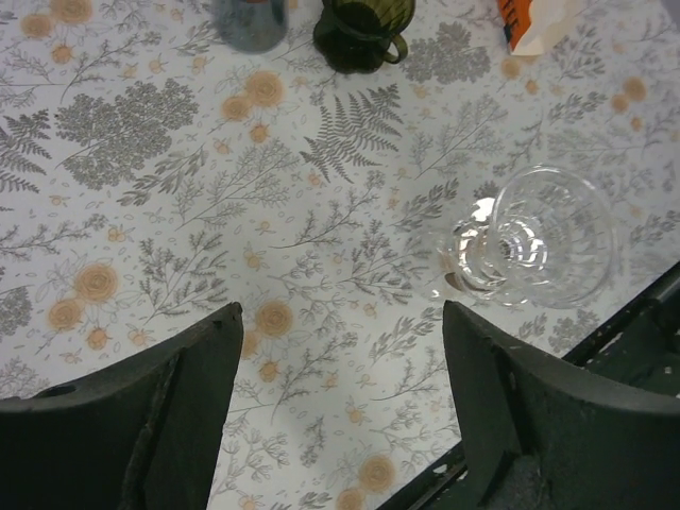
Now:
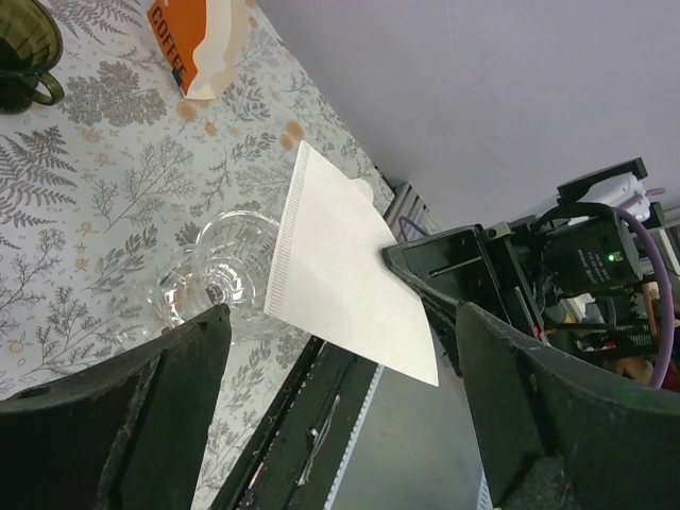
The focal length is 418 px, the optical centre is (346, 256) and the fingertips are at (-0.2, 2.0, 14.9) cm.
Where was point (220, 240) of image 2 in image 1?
[521, 196]
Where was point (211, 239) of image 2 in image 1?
[513, 194]
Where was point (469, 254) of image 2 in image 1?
out of view
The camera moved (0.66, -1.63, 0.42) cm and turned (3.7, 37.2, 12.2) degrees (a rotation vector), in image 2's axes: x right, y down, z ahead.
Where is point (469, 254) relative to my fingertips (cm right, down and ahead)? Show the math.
In image 1: out of view, so can't triangulate
Depth by eye: about 28.7 cm
Right of the camera = (x - centre x) * depth / focal length = (469 - 346) * 28.7 / 418 = 8.4 cm
Down from the camera = (y - centre y) * depth / focal length = (254 - 256) * 28.7 / 418 = -0.1 cm
From the fingertips = (right, down, depth) - fingertips = (8.4, -0.1, 28.7) - (-0.2, 2.0, 14.9) = (8.6, -2.1, 13.8) cm
Between the fingers? no
